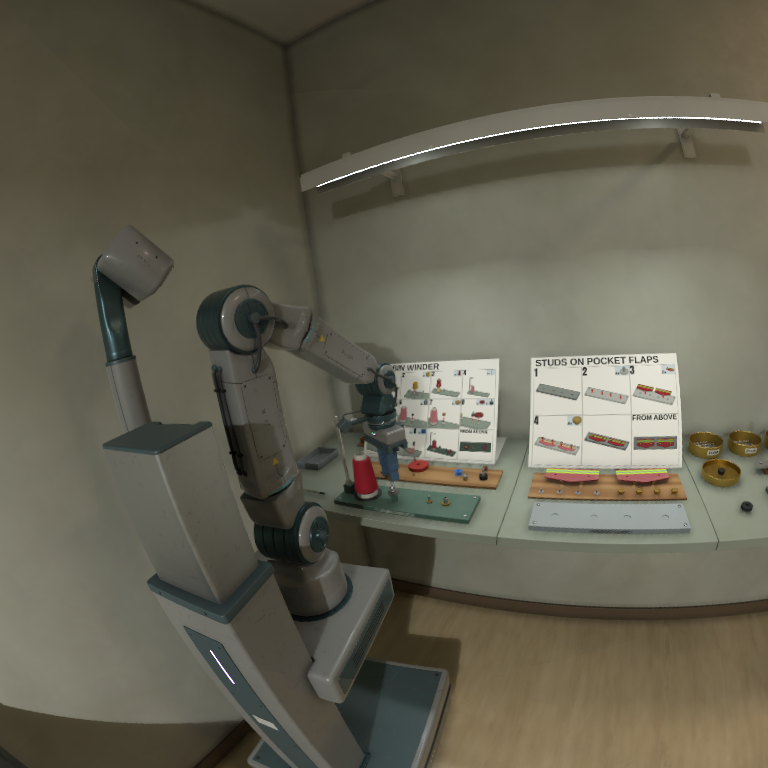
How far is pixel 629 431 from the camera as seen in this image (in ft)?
2.665

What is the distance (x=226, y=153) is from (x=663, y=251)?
1.289 meters

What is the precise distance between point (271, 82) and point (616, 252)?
4.342 ft

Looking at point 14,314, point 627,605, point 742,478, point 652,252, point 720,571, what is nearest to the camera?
point 14,314

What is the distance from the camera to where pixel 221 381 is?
51.0cm

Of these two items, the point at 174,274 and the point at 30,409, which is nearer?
the point at 30,409

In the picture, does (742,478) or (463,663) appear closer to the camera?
(742,478)

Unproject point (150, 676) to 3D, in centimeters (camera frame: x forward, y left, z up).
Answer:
(63.2, 60.7, -76.0)

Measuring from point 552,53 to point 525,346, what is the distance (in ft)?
3.026

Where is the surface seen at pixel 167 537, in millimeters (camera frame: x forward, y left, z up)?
(365, 254, -180)

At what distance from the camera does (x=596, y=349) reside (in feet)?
3.092

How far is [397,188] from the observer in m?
1.078

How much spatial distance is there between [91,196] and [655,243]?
1.404 metres

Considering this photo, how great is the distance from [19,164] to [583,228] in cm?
137.9

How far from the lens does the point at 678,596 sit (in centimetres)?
94.8

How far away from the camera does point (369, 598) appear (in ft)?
2.098

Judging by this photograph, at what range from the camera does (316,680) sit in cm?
46.5

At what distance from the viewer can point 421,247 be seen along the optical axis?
110.5cm

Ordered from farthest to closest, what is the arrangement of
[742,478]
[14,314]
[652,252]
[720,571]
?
[720,571] → [652,252] → [742,478] → [14,314]

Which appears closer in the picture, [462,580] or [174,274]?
[174,274]

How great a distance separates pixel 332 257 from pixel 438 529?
95.6 centimetres

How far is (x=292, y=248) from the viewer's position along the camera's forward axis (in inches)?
47.69

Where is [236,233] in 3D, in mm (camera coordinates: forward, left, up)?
(993, 436, 445)
